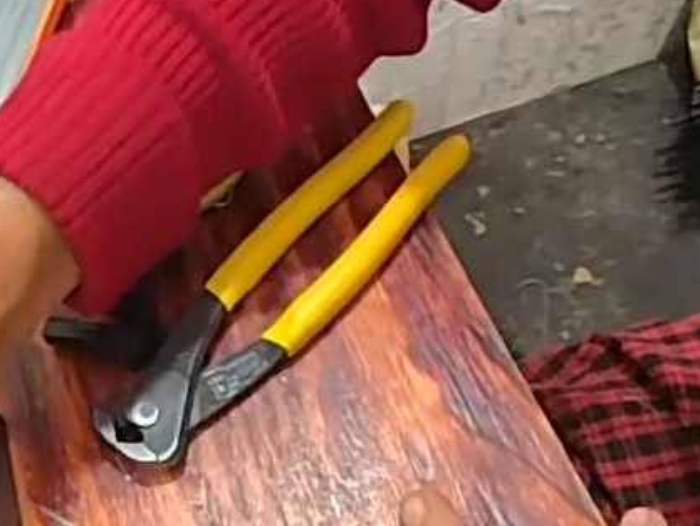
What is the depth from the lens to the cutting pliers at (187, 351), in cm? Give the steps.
Edge pixels: (452, 136), (127, 461)
Actual size across the view ~ 15.6 cm
Size in the image = sqrt((452 - 127)**2 + (461 - 136)**2) = 460 px
Focal length ~ 990 px
Depth = focal length * actual size / size in the image = 990 * 15.6 / 460 = 33.6 cm
